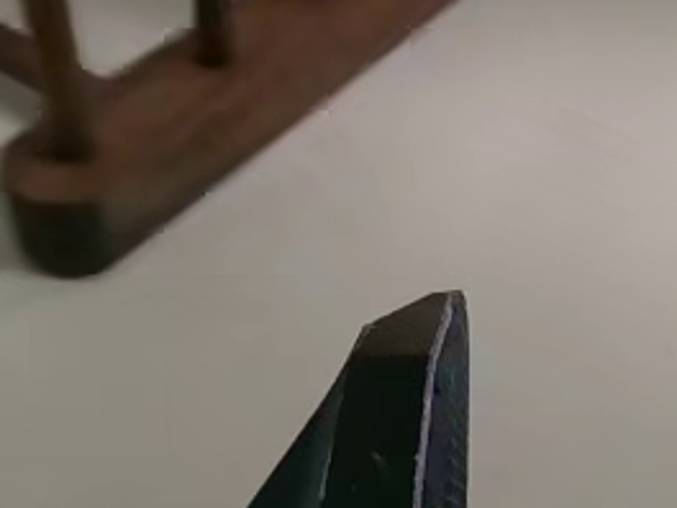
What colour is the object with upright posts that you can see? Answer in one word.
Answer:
Brown
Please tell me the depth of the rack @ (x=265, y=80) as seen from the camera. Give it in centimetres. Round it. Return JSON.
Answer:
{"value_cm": 22}
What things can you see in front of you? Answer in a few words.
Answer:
Part of a wooden object with upright posts, a pale surface, and your gripper's tip
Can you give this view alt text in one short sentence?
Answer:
A dark gripper tip points over a pale surface, with part of a wooden frame with posts in the top left corner.
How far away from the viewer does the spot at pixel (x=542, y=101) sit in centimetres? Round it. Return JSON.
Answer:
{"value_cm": 24}
